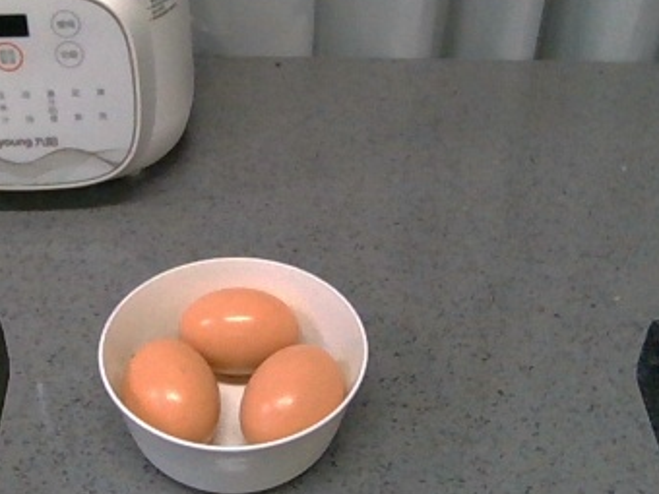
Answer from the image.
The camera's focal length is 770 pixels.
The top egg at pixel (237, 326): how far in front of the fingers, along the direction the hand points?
That'd be 20.2 centimetres.
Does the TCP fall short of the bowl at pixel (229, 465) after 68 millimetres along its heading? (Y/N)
Y
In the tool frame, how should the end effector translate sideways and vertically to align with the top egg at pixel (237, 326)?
Move the gripper 1.3 centimetres left and 17.8 centimetres down.
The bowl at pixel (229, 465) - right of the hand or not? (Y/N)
N
